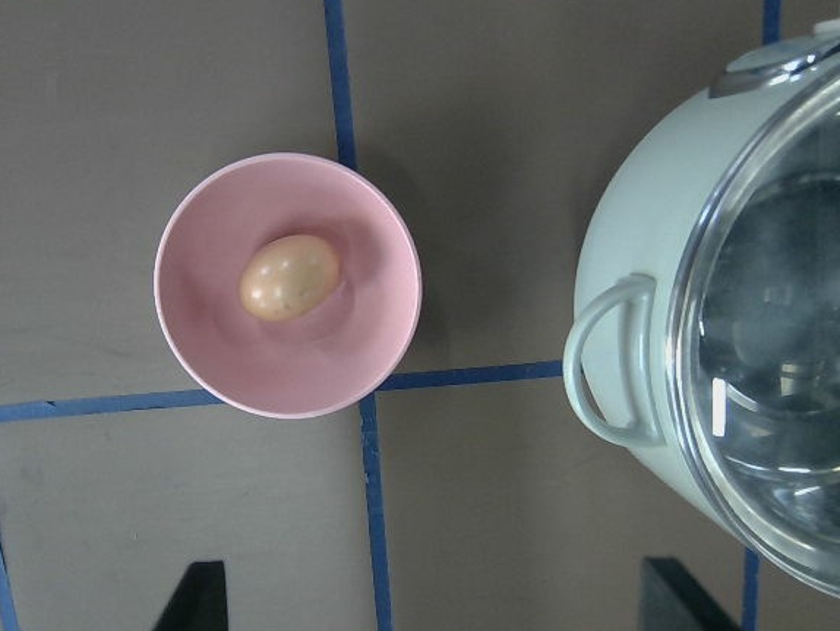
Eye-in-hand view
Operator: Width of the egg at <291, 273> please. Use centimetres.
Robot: About 5.6cm.
